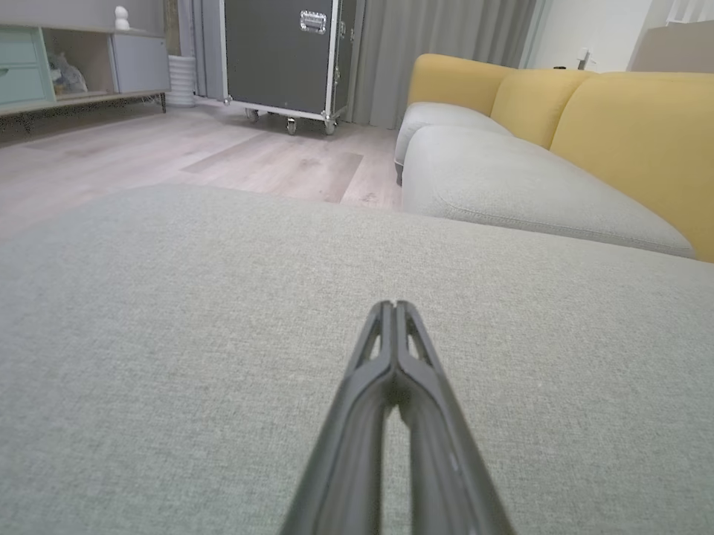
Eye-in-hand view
range to the grey seat cushion @ [140, 334]	226 millimeters
sensor-to-point [223, 416] distance	183 millimeters
range to point [609, 135]	1088 millimeters
